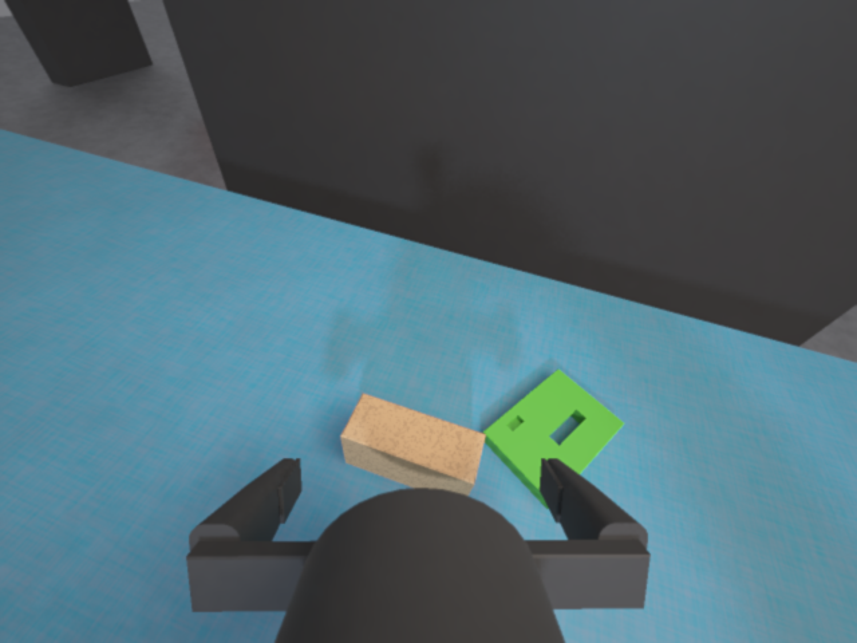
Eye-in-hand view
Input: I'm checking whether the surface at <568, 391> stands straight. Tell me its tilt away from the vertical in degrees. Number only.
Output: 90
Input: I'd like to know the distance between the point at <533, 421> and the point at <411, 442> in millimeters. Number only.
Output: 80
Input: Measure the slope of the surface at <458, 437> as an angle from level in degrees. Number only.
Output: 0
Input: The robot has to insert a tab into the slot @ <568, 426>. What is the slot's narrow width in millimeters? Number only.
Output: 7
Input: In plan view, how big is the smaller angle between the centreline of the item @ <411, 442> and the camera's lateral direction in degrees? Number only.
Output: 18
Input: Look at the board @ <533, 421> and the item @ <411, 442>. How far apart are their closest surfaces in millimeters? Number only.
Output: 13
